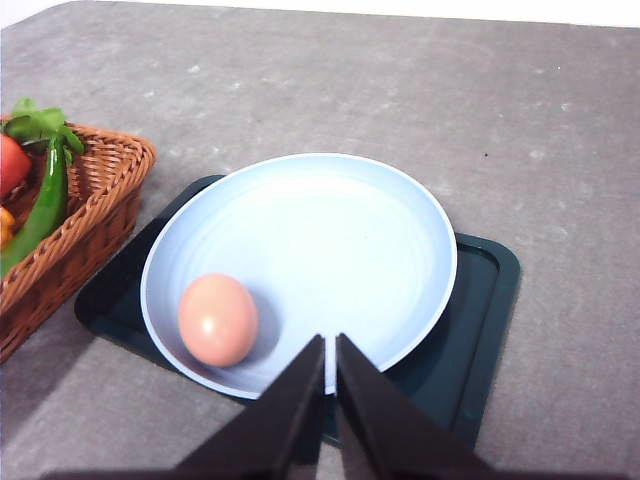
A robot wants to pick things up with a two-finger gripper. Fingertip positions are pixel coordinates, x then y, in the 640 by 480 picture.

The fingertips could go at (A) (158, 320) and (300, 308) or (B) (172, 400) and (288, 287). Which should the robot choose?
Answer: A

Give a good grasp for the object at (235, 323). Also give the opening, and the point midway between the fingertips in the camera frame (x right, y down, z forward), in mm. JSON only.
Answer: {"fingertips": [[170, 337], [282, 327]], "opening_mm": 67, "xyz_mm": [-60, 55, 266]}

